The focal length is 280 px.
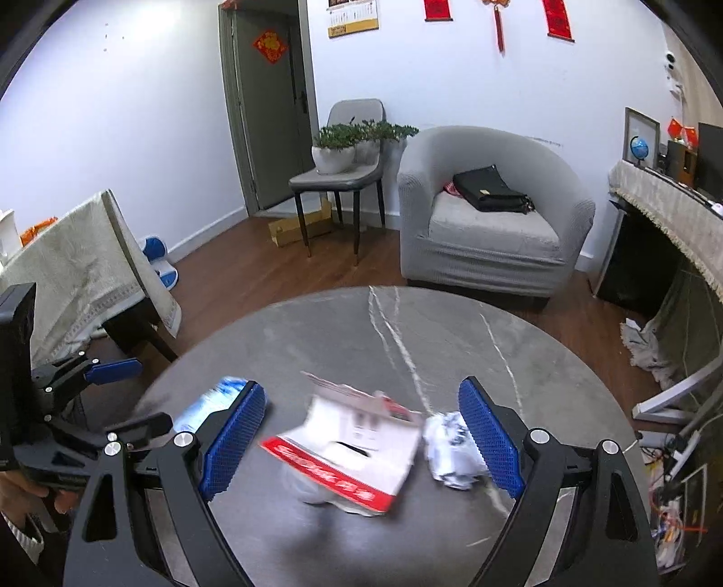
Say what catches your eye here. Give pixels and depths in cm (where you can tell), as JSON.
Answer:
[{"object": "chair", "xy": [339, 180], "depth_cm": 116.6}, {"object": "crumpled white wrapper", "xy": [452, 447], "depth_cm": 14.9}, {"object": "cloth-covered table", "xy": [77, 262]}, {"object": "grey armchair", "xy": [488, 216], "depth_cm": 89.6}, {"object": "red-and-white carton", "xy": [348, 442], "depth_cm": 15.9}]

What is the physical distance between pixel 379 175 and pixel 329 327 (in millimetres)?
1229

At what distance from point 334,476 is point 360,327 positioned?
174 mm

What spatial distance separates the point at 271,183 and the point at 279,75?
3.600ft

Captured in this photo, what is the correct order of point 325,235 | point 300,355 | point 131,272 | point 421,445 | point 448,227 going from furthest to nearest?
point 325,235 → point 448,227 → point 131,272 → point 300,355 → point 421,445

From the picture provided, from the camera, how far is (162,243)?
58.69 inches

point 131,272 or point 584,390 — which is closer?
point 584,390

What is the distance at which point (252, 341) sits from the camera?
0.277 m

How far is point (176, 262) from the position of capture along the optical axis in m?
1.716

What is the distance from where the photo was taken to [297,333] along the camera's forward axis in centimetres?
28.3

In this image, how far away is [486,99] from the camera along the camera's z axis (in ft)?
3.238

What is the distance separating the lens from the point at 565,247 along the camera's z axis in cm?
74.7

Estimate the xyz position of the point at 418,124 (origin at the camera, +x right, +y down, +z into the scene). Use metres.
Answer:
(0.309, -0.961, 1.235)

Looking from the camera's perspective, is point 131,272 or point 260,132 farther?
point 260,132

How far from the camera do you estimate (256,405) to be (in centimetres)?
10.4

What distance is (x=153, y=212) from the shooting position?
1.453 m

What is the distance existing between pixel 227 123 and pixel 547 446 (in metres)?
2.501

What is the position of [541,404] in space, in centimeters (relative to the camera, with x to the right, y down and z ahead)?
(15.3, 8.6, 18.9)
